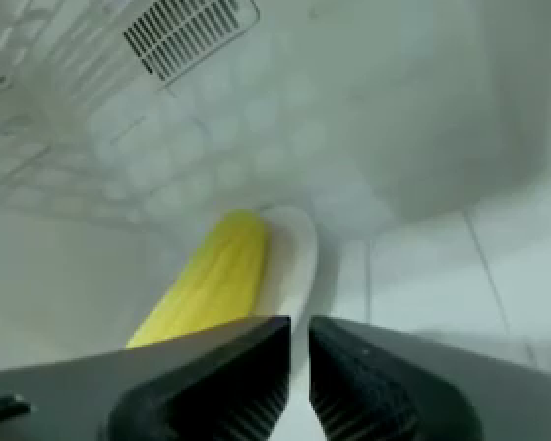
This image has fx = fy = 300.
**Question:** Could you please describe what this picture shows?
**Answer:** A gripper with black ribbed fingers faces a yellow, corn-like object beside a white rounded dish, on a pale surface with a slatted vent or grille above.

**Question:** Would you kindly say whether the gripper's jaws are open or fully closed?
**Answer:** The gripper's jaws are slightly open, with a narrow gap between them.

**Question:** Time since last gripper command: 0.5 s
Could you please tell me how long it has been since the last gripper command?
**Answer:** 0.5 s

**Question:** Order the spot at x=431, y=186 and the spot at x=333, y=207 by distance to the camera: which is closest? Reply in plain English.
**Answer:** Of the spot at x=431, y=186 and the spot at x=333, y=207, the one in front from the camera's view is the spot at x=431, y=186.

**Question:** Estimate depth: the spot at x=144, y=252. Reply in plain English.
**Answer:** Measured from the camera, the spot at x=144, y=252 is 31.3cm away.

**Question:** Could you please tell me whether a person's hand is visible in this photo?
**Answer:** No, there is no person's hand visible in the photo.

**Question:** The corn at x=205, y=278 — depth? Reply in plain English.
**Answer:** The distance between the lens and the corn at x=205, y=278 is 17.4cm.

**Question:** From this vantage point, how far off is the spot at x=65, y=274? Reply in plain English.
**Answer:** From the lens, the spot at x=65, y=274 is about 23.9cm away.

